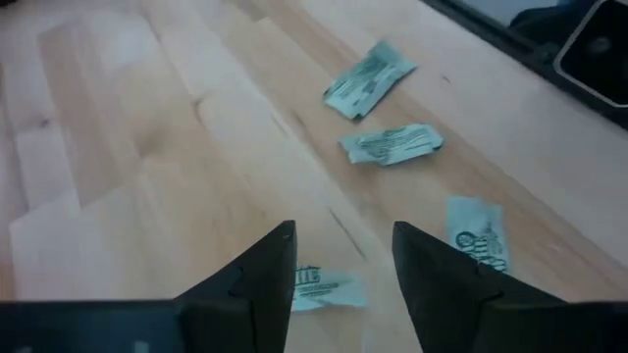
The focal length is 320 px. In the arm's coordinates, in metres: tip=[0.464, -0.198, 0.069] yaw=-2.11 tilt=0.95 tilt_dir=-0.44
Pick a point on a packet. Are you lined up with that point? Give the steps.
Packet: at (324, 288)
Going straight down, the gripper lands at: (354, 278)
Error right in the picture ≈ -0.012 m
Error up in the picture ≈ -0.007 m
Picture right, in the arm's axes = (cos(yaw), sin(yaw)) = (cos(-2.11), sin(-2.11)) = (-0.513, -0.858)
Picture up, in the arm's axes = (-sin(yaw), cos(yaw)) = (0.858, -0.513)
Move = error right × picture right + error up × picture up = -0.012 × (-0.513, -0.858) + (-0.007) × (0.858, -0.513) = (0.000, 0.014) m
New position = tip + move = (0.464, -0.198) + (0.000, 0.014) = (0.464, -0.184) m
Length of the move = √(0.000² + 0.014²) = 0.014 m
Lined up (within 0.02 m)? 0.014 < 0.02, so yes
